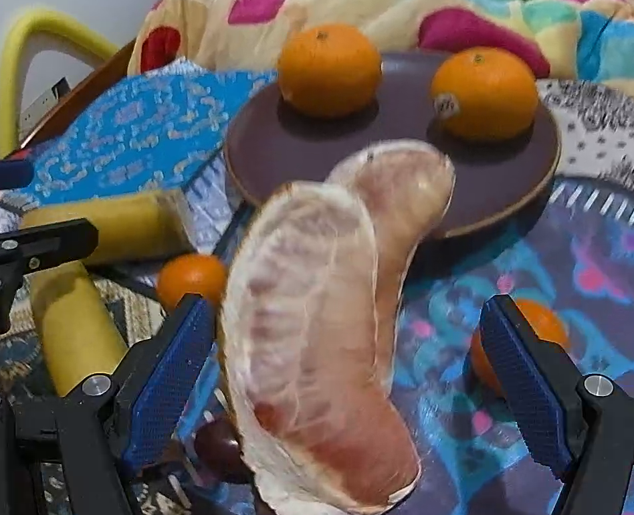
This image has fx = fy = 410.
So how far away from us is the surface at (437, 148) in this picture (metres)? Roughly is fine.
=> 0.22
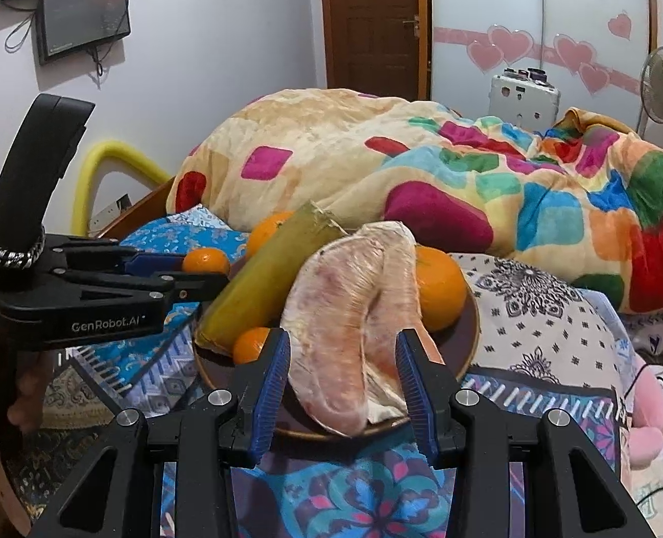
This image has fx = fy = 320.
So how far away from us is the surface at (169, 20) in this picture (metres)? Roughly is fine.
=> 0.98
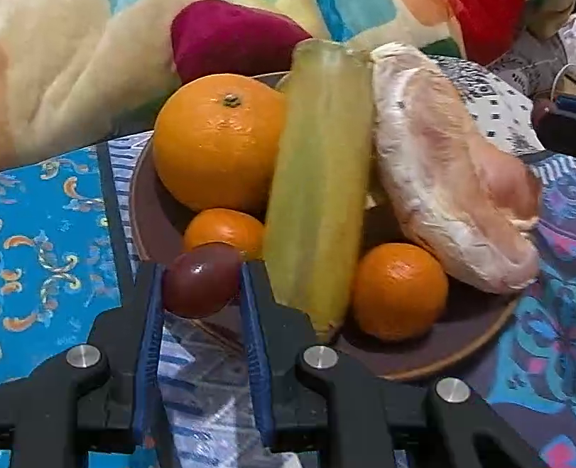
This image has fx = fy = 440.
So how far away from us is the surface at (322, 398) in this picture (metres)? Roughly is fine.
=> 0.08
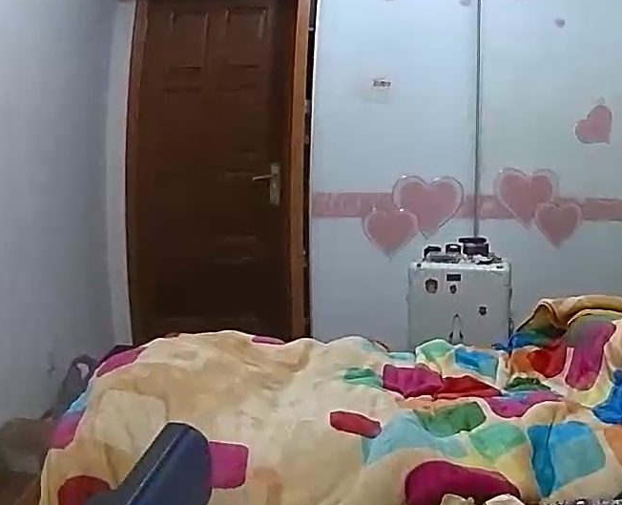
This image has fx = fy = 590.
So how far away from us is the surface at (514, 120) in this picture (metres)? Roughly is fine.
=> 2.27
